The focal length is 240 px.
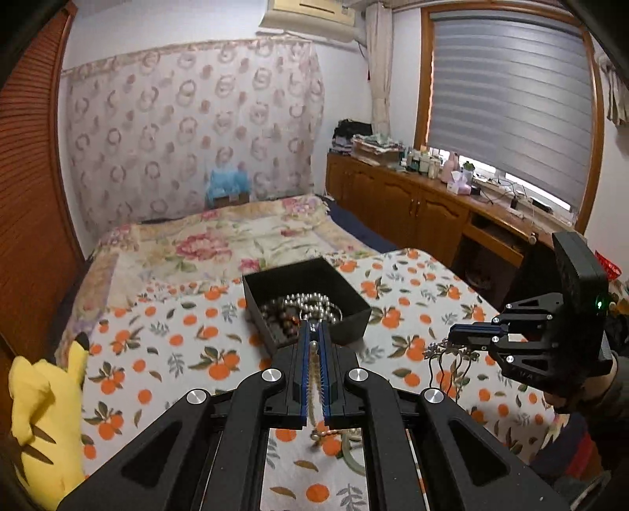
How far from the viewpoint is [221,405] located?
7.0cm

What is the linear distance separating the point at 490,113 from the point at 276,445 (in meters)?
2.041

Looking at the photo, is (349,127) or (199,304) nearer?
(199,304)

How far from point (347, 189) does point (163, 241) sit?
63.87 inches

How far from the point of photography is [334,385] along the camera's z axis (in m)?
0.075

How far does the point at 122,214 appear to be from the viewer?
5.075 ft

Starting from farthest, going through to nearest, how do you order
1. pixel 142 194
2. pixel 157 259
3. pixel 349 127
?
pixel 349 127 → pixel 142 194 → pixel 157 259

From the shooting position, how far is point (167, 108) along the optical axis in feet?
4.356

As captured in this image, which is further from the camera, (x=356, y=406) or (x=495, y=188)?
(x=495, y=188)

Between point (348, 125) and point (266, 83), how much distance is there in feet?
2.753

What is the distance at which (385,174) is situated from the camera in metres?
1.665

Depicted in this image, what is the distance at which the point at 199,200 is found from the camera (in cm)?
188.5

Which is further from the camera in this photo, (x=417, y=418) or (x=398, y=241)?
(x=398, y=241)

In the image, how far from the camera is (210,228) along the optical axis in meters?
1.208

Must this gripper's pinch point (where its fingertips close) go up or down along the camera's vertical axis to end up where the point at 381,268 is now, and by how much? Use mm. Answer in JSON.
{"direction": "up", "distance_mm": 33}

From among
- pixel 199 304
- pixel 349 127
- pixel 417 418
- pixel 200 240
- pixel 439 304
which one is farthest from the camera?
pixel 349 127

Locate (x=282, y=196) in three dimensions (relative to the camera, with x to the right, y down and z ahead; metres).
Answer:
(-0.302, -0.671, 2.200)

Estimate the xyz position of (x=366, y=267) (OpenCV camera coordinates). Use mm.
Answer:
(101, -1, 460)

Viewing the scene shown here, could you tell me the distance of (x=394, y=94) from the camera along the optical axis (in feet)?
5.679

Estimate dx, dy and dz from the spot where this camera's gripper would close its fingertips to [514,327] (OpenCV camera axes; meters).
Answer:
(0.199, 0.025, 0.043)

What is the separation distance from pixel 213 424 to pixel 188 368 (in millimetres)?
239

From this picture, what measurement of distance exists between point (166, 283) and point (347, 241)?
2.705ft

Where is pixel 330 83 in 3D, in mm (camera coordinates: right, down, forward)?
(155, -1746, 1806)

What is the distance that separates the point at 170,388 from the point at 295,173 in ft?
7.125

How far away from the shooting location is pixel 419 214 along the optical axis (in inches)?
58.43

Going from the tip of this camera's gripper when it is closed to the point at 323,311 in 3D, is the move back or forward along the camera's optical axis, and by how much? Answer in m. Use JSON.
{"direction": "forward", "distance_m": 0.203}

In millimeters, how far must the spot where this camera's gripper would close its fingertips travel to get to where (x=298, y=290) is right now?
246
